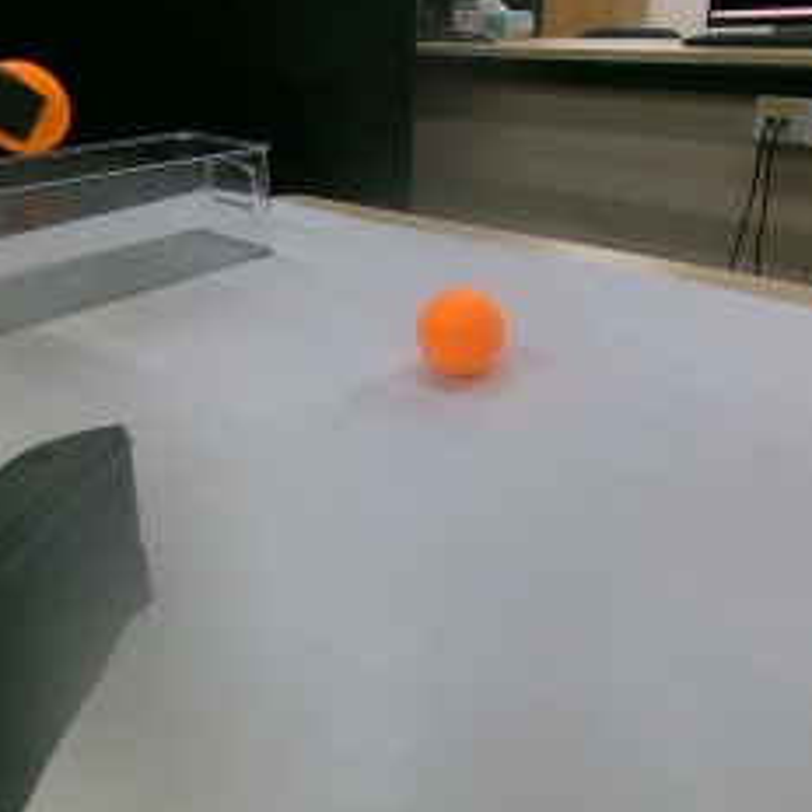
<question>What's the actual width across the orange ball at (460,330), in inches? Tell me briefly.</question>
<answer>That'd be about 1.5 inches.</answer>
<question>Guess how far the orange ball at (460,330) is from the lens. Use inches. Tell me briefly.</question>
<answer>It's about 13.0 inches away.</answer>
